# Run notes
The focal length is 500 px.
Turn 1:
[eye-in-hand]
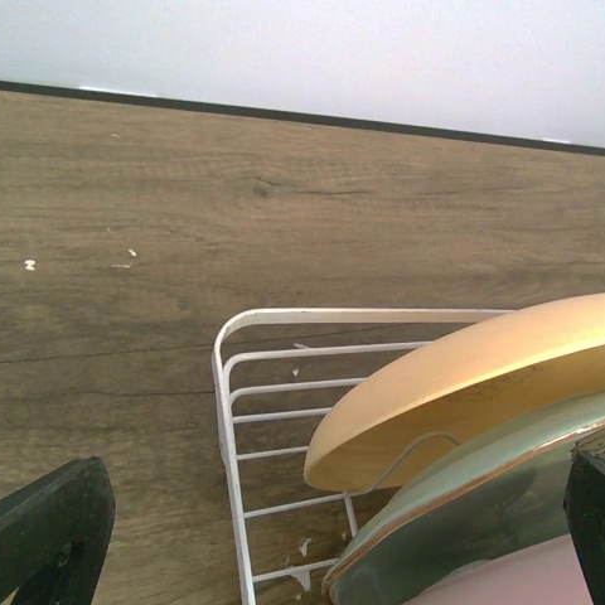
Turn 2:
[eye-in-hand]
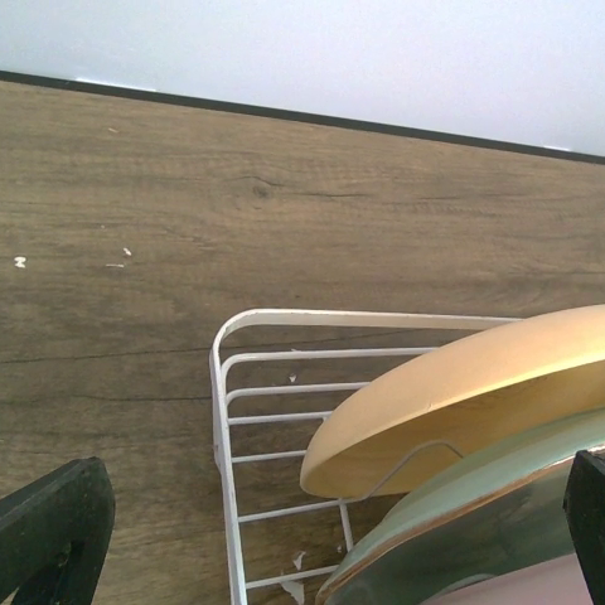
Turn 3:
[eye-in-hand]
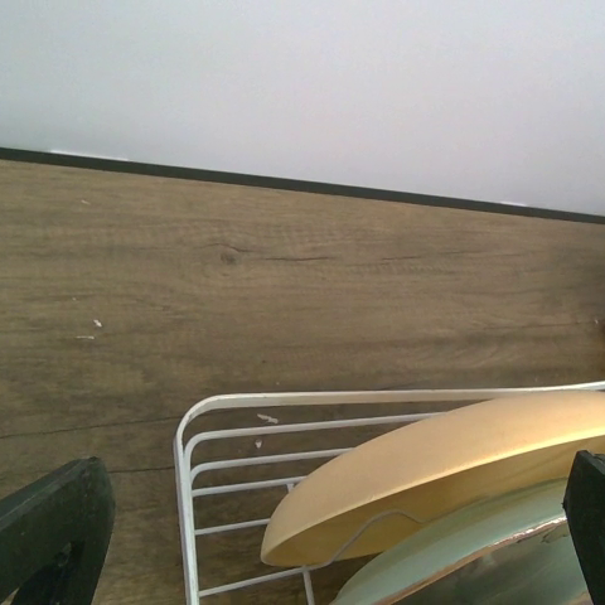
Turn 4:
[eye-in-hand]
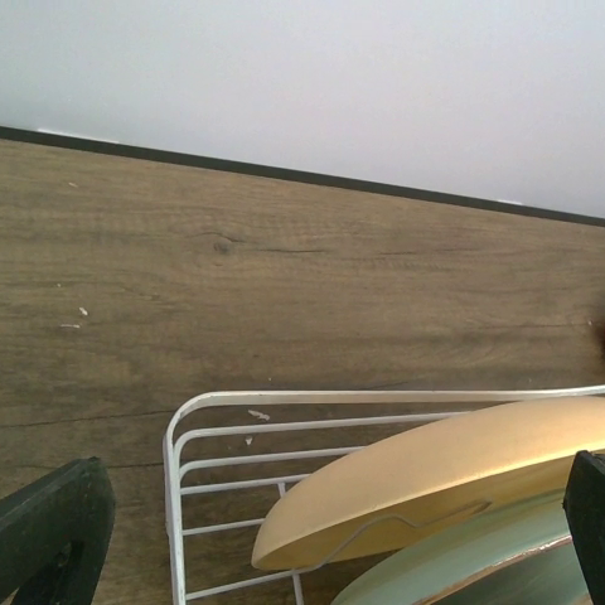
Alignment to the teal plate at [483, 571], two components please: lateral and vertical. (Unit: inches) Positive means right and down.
[1.6, 2.2]

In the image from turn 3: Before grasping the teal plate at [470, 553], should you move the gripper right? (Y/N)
Y.

